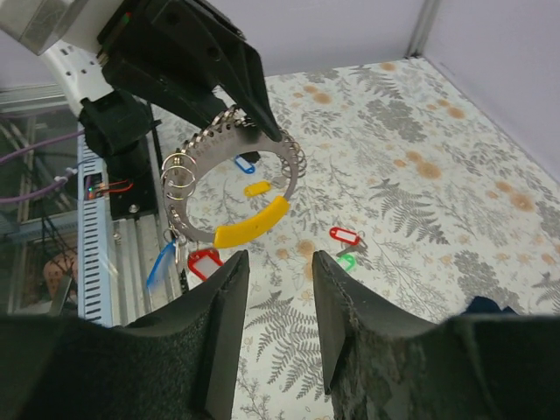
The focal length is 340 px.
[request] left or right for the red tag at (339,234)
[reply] right
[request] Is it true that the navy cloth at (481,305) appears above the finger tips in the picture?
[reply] no
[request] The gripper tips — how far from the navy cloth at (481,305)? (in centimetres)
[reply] 43.1 cm
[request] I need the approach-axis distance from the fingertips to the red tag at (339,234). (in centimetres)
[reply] 24.0 cm
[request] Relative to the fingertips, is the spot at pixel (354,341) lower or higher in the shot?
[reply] lower
